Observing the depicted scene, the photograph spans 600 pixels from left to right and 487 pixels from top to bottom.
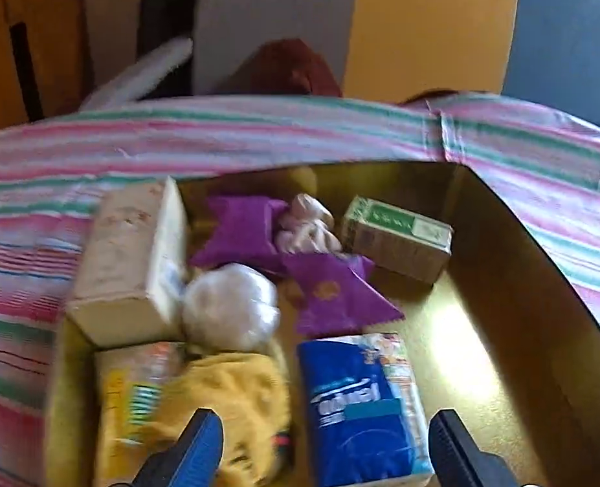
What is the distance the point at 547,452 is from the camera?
0.542ft

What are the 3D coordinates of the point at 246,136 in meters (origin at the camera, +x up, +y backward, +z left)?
(0.115, -0.411, 0.056)

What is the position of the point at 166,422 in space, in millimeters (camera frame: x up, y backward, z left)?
(-64, -131, 51)

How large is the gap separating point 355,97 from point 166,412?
88.4cm

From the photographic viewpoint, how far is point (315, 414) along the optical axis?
0.15 meters

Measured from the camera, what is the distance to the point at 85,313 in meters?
0.18

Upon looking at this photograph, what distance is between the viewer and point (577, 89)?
2.556 ft

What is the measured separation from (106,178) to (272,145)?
16.8cm

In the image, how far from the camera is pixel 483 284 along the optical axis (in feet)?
0.85

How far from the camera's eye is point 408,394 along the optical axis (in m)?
0.16

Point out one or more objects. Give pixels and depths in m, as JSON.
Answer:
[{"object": "small pale wad", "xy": [307, 226], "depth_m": 0.248}, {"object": "chair", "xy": [397, 13], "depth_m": 0.780}, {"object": "crumpled yellow cloth", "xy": [236, 407], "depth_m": 0.136}, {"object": "large open box", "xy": [546, 323], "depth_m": 0.209}, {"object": "tall cream carton", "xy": [126, 258], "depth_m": 0.195}, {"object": "blue tissue pack", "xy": [365, 413], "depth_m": 0.152}]

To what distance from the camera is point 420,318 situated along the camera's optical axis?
237 mm

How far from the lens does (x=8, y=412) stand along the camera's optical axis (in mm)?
178

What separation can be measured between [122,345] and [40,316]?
0.308 ft

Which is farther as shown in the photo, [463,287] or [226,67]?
[226,67]

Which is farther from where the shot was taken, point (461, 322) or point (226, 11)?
point (226, 11)

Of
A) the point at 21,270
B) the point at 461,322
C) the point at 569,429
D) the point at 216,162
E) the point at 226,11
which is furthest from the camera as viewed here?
the point at 226,11

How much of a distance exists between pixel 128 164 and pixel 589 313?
1.332 feet
